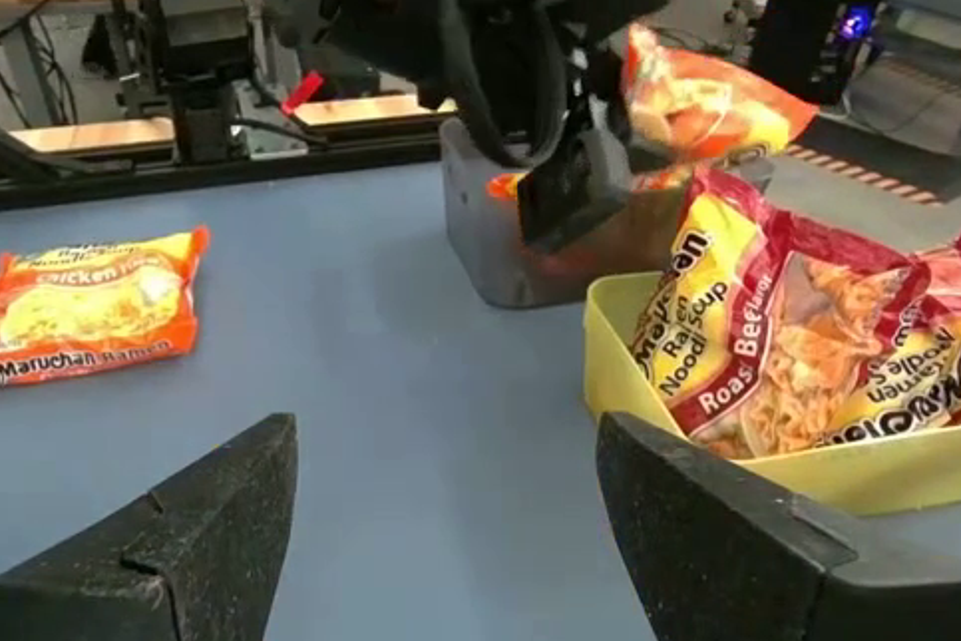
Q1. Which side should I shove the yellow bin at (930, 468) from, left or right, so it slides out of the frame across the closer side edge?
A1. Left.

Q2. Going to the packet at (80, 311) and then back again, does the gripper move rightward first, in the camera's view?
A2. No.

